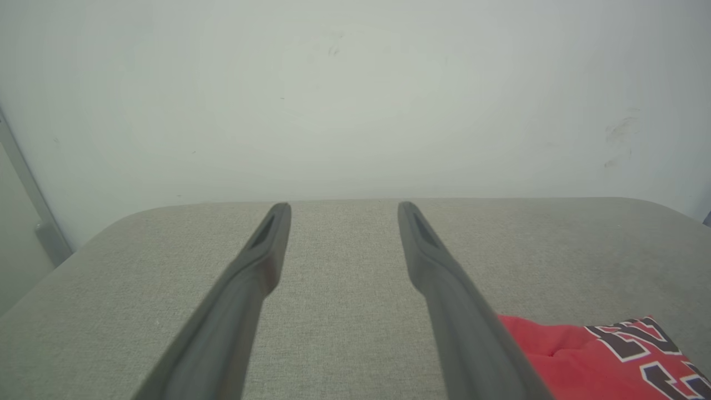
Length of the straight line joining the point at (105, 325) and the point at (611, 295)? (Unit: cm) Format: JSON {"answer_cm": 54.8}
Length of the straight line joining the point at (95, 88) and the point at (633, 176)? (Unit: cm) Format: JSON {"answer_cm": 134.2}
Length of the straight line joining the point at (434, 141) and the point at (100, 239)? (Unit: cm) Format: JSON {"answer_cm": 65.5}
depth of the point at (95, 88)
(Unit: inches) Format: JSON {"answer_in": 21.8}
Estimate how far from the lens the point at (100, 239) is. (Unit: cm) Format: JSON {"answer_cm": 41.0}
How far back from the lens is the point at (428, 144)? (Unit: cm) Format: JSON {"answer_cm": 64.6}
